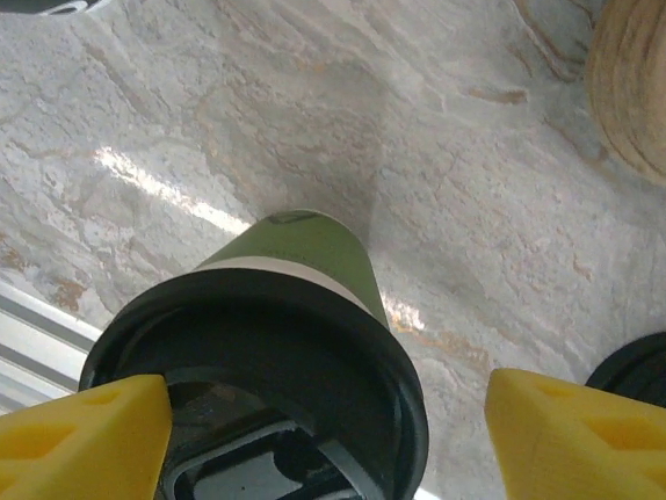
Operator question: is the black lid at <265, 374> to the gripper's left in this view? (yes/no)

Yes.

